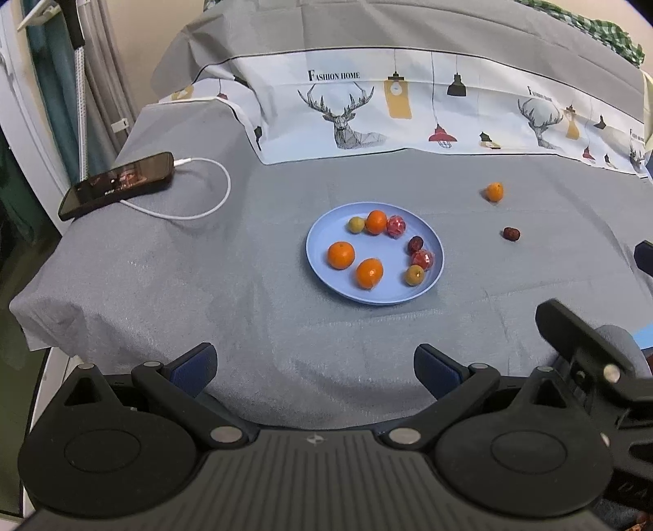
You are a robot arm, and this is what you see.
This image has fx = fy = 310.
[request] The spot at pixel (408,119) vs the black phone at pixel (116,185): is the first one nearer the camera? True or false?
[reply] False.
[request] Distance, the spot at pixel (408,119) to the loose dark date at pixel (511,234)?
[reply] Roughly 0.395m.
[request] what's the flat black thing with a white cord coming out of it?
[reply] It's a phone with a white cable plugged in.
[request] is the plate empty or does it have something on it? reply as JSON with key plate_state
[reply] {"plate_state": "has something on it"}
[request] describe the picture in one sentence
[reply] A black gripper faces a grey-covered surface with a blue plate of small fruits, two more small items lying loose to the right, a phone on a white cable to the left, and a deer-print strip at the back.
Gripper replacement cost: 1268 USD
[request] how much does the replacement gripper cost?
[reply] 1268 USD
